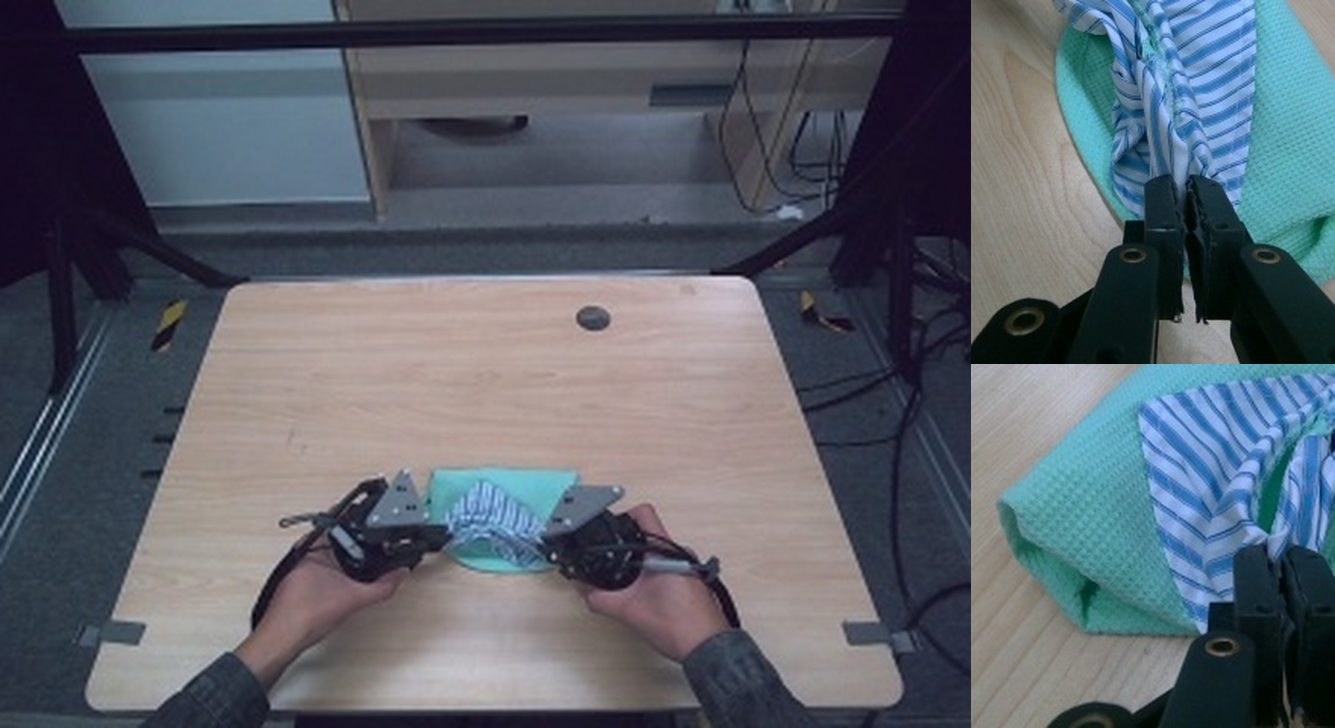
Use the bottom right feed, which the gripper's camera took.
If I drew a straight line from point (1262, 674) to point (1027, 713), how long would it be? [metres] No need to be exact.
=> Somewhere around 0.09 m.
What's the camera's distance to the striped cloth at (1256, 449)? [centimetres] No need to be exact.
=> I'd say 14 cm.
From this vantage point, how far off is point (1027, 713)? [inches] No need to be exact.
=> Somewhere near 5 in.
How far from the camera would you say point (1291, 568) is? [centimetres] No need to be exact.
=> Roughly 9 cm from the viewpoint.
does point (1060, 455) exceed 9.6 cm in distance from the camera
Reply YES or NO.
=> YES
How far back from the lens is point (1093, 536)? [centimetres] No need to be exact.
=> Estimated at 14 cm.
